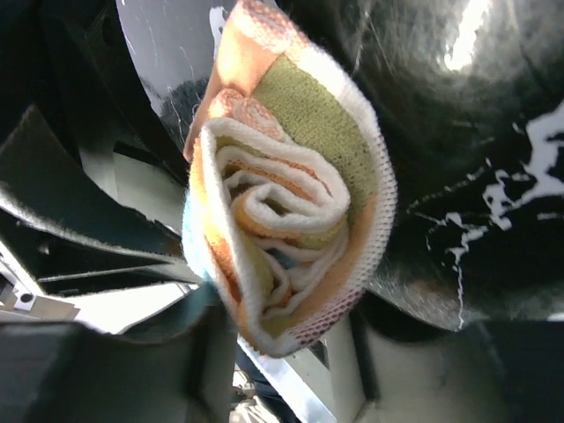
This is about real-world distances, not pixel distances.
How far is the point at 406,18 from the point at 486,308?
76 millimetres

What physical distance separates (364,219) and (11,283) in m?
0.131

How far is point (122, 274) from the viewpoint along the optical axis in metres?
0.150

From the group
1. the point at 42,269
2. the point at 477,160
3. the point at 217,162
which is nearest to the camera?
the point at 477,160

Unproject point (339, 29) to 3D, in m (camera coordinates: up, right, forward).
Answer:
(0.042, 0.012, 0.078)

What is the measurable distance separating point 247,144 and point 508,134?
0.197 ft

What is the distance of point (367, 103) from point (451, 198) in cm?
3.0

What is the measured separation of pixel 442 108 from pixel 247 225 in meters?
0.052

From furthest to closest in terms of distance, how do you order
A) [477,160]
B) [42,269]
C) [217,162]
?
1. [42,269]
2. [217,162]
3. [477,160]

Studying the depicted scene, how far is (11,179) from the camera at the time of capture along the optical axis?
72mm

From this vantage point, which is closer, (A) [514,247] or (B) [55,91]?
(A) [514,247]

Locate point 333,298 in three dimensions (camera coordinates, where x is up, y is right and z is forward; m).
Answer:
(-0.021, 0.012, 0.086)

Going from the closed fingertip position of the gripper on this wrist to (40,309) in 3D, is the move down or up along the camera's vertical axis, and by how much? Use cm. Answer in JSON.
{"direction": "down", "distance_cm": 22.5}

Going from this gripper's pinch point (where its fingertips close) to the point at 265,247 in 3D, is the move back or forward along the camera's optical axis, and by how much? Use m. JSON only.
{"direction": "back", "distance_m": 0.056}

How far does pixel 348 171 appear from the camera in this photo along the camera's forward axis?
93mm

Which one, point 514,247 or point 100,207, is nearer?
point 514,247

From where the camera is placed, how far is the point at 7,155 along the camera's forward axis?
70 mm

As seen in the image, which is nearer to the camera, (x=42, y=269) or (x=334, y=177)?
(x=334, y=177)

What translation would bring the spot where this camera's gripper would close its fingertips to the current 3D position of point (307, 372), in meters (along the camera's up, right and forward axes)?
(-0.136, 0.024, 0.190)

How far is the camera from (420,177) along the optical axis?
0.085m

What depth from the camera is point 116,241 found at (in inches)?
4.32

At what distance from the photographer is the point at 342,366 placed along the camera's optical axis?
0.289 ft

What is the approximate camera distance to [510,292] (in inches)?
3.31

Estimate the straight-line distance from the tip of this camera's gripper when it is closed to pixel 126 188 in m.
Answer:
0.075

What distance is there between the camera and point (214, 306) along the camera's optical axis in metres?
0.090

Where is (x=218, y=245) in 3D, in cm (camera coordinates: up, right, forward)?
(-0.8, -1.7, 8.9)
